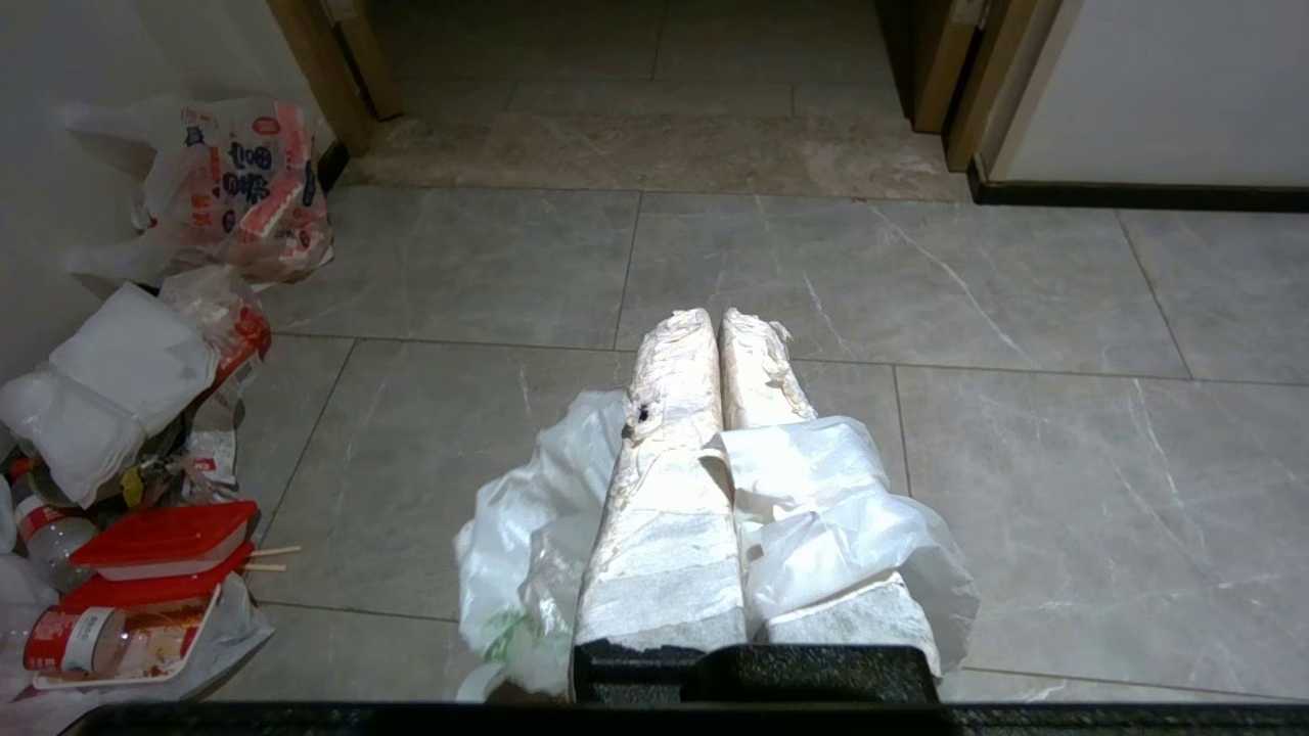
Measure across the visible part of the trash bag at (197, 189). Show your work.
Real size ≈ 24.3 cm
Endpoints: (196, 103), (198, 265)
Apparent size = √((198 - 196)² + (265 - 103)²) = 162 px
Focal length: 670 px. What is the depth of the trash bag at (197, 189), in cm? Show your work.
Distance = focal length · real size / apparent size = 670 · 24.3 / 162 = 100.5 cm
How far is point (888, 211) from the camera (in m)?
1.125
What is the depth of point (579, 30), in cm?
155.2
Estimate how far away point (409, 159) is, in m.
1.284
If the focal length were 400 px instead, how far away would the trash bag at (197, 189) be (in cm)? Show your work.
Distance = focal length · real size / apparent size = 400 · 24.3 / 162 = 60.0 cm
